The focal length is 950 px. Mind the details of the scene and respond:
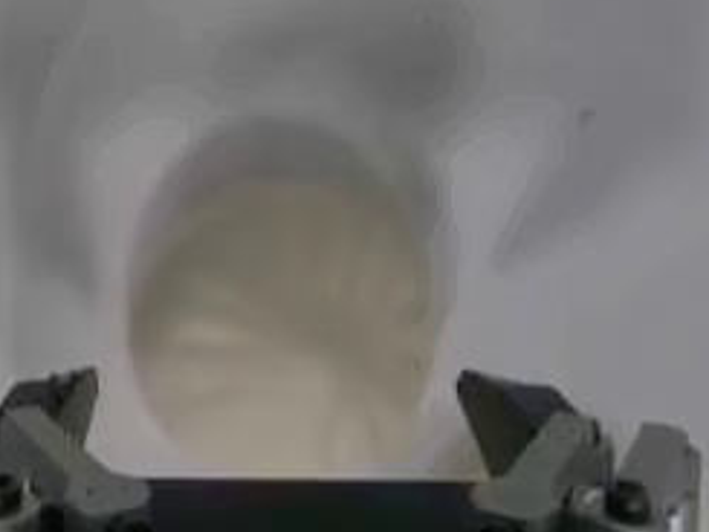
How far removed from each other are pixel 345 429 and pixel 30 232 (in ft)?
0.342

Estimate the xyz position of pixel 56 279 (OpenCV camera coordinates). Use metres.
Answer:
(-0.083, 0.004, 0.256)

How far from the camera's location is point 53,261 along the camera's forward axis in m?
0.255

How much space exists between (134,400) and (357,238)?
0.255 feet

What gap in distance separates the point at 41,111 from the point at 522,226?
5.45 inches

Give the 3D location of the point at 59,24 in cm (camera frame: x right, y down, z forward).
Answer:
(-8.3, -6.8, 25.4)

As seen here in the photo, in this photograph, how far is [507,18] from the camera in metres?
0.268

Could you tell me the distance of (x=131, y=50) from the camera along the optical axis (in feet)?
0.804

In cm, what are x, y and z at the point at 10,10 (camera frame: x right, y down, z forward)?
(-9.7, -7.2, 25.2)

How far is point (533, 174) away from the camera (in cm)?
27.7

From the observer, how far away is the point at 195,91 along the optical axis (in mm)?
253

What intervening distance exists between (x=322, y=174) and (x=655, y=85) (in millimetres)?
99

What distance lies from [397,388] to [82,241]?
98mm

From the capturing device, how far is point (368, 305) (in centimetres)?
27.3

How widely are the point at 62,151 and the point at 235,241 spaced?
54 millimetres

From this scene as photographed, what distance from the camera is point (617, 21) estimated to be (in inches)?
10.76

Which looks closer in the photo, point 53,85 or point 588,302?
point 53,85

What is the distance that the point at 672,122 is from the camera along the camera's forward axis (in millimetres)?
281

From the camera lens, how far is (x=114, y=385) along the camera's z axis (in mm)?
265

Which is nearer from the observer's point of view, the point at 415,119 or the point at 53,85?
the point at 53,85
